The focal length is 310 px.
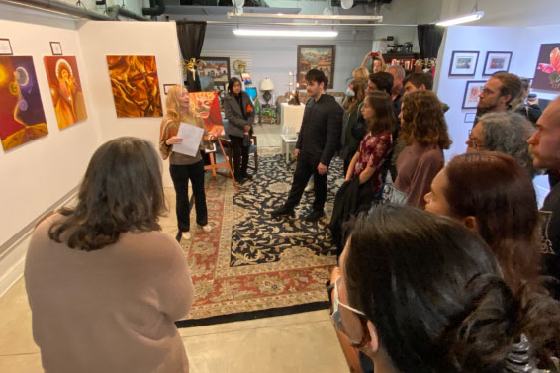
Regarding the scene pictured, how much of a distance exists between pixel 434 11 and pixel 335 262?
740 centimetres

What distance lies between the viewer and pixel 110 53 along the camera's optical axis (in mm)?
4558

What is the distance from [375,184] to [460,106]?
396 cm

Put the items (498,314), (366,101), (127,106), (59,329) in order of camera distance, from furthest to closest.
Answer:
1. (127,106)
2. (366,101)
3. (59,329)
4. (498,314)

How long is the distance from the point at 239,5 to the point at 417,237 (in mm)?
8844

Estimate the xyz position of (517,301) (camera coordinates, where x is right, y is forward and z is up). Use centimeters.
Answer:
(44, 57, -21)

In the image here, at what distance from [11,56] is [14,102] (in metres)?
0.45

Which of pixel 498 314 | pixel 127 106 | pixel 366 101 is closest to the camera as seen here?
pixel 498 314

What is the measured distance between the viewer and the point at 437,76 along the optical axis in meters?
5.51

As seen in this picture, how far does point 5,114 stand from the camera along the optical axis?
9.63 feet

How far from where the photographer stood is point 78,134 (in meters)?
4.33

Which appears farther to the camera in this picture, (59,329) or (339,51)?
(339,51)

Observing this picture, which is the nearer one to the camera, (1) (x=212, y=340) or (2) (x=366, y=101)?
(1) (x=212, y=340)

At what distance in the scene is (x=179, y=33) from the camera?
5.77m

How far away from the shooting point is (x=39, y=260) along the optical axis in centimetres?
101

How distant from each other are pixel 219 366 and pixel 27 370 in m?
1.32

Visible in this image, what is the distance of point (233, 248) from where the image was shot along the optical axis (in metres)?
3.53

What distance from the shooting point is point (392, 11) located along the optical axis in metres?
9.81

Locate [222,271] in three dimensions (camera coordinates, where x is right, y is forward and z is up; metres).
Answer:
(-0.58, 3.15, -0.86)

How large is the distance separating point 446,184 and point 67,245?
1.35m

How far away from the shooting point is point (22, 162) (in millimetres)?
3179

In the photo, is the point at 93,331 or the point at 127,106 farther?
the point at 127,106

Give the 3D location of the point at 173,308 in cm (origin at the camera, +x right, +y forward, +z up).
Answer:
(-39, 116, -45)
